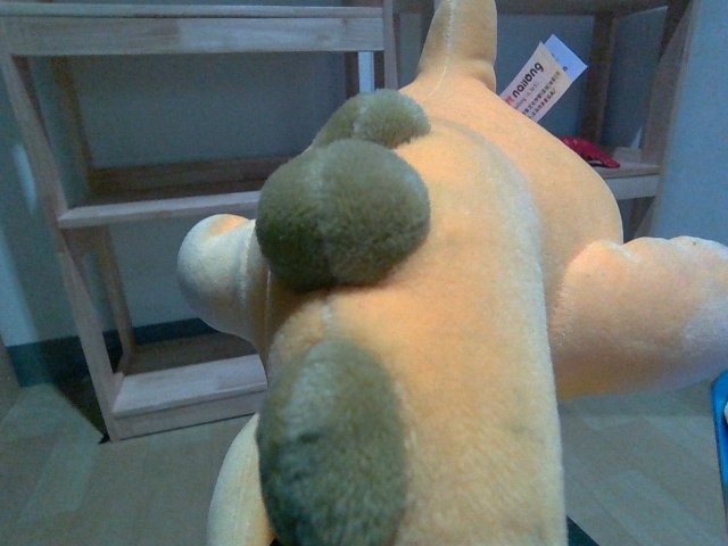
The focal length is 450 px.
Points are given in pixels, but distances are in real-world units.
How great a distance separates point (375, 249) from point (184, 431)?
952 millimetres

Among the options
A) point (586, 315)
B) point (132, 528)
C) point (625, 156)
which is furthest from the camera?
point (625, 156)

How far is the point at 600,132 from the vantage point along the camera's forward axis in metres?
1.065

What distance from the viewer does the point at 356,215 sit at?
0.061 m

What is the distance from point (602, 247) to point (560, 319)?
0.025 meters

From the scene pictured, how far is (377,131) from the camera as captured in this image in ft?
0.262

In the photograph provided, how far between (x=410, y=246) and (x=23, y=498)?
993 mm

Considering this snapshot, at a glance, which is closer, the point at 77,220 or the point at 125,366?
the point at 77,220

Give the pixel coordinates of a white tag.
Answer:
(544, 79)

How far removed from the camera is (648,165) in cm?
94.0

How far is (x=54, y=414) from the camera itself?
0.952 meters

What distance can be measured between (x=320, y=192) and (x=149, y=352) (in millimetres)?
1156

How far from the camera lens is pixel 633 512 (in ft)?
2.359

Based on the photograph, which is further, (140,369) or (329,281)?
(140,369)

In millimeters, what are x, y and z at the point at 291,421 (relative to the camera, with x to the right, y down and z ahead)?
(-8, 17, 52)

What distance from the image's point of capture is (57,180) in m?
0.719

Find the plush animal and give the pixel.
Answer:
[455, 340]

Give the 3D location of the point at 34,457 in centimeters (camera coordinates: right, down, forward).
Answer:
(-62.0, 33.8, 84.4)

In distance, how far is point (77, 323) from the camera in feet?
2.707
